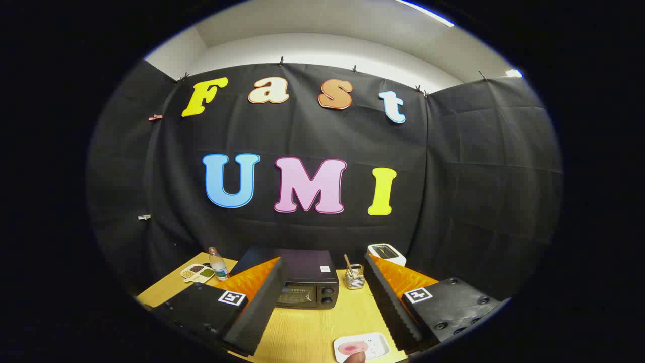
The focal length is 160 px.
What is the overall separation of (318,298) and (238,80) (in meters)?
1.321

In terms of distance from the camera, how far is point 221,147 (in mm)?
726

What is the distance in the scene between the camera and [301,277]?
40.6 centimetres

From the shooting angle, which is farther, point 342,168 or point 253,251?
point 342,168

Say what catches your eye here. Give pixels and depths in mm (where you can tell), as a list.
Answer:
- wooden worktop (313,327)
- toaster oven (308,285): 382 mm

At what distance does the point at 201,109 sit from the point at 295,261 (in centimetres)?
109.0

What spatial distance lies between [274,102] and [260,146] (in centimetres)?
31.8

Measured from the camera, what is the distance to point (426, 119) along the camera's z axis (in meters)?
0.987

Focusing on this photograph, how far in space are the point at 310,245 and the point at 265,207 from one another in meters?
0.329

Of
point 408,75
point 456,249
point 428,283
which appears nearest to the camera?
point 428,283

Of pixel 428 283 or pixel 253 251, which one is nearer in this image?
pixel 428 283

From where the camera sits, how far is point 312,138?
2.707 ft

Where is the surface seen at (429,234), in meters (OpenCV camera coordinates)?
(0.684, 0.356, 0.909)

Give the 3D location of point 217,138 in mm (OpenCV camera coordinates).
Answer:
(-592, -310, 718)

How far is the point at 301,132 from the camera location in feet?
2.672

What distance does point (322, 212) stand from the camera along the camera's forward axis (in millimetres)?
842

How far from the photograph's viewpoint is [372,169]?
2.936ft

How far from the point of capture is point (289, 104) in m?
0.797
